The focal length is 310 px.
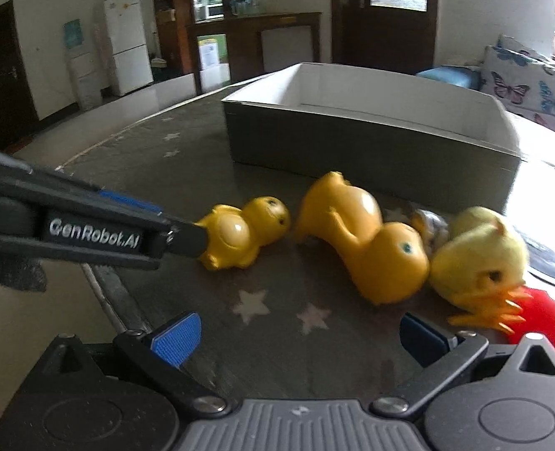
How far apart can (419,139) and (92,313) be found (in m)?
0.279

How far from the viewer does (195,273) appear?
8.57 inches

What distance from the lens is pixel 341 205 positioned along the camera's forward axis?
18.9cm

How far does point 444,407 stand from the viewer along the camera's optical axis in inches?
1.93

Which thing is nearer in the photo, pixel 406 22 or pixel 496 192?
pixel 496 192

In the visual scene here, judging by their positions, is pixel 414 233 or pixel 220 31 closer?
pixel 414 233

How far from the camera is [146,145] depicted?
40.3cm

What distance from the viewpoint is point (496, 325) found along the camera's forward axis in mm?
141

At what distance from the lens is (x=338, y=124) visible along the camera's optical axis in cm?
23.9

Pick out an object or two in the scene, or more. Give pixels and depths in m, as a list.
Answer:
- small yellow duck [241, 237]: 0.202 m
- fluffy yellow chick [479, 258]: 0.149 m
- big yellow duck [366, 242]: 0.178 m
- red ball [546, 321]: 0.127 m

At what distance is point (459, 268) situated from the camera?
0.157 meters

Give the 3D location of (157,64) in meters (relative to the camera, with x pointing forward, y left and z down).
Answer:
(3.856, 1.773, -2.337)

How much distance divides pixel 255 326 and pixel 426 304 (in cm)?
11.1

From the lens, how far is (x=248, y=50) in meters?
2.622

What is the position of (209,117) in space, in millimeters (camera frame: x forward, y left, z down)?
(455, 107, -167)

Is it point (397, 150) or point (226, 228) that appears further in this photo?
point (397, 150)

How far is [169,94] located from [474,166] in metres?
3.831

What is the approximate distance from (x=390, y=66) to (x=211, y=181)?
2.352 meters
